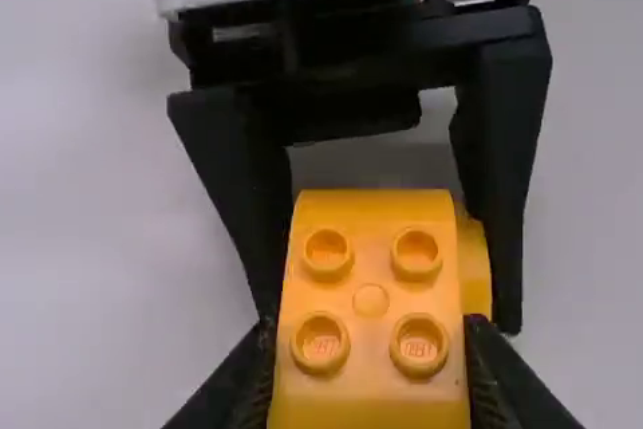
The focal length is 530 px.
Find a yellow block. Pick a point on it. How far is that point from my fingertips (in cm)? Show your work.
Where the fingertips would meet: at (371, 346), depth ≈ 9.5 cm
Yellow block: at (371, 378), depth ≈ 8.3 cm
Forward = object depth - fingertip depth = 8.3 - 9.5 = -1.2 cm
Right of the fingertips ≈ 0.0 cm
Down from the fingertips ≈ 0.1 cm
Total distance = sqrt(forward^2 + right^2 + down^2) = sqrt((-1.2)^2 + 0.0^2 + 0.1^2) = 1.2 cm
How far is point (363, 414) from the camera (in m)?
0.08
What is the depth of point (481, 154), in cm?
13.5
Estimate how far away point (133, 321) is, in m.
0.17
